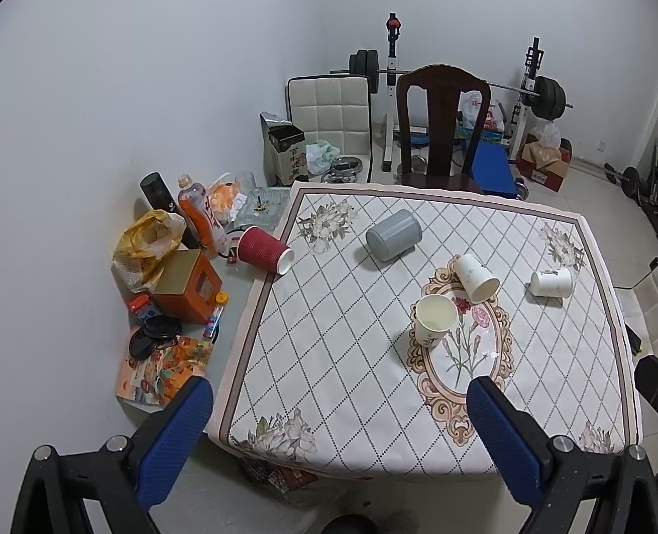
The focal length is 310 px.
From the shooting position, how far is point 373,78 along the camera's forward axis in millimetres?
1714

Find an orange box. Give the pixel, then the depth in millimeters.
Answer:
(188, 285), 554 millimeters

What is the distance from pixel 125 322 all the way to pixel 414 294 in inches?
25.40

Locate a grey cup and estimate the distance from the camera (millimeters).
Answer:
(393, 235), 628 millimeters

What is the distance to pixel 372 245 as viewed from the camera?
666 millimetres

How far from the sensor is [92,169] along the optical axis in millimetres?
450

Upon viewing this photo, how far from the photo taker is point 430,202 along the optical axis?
0.784 metres

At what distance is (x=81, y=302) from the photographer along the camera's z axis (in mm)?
457

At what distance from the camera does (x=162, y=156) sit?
2.139 ft

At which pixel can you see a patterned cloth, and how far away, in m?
(335,348), 0.563 m

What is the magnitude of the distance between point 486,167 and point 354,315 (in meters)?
1.579

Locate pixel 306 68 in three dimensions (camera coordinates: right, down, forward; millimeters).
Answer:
(-139, -1185, 1552)

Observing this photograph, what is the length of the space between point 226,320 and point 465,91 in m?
1.275

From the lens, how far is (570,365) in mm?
464

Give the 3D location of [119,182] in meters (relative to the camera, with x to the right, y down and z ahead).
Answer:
(-0.446, -0.186, 0.529)

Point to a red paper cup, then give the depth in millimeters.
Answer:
(263, 249), 649 millimeters

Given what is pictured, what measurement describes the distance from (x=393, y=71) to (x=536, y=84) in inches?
39.85

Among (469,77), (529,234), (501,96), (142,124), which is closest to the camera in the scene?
(142,124)

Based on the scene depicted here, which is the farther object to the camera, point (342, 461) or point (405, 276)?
point (405, 276)

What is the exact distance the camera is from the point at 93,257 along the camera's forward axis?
1.589ft

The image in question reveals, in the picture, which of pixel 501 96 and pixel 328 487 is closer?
pixel 328 487
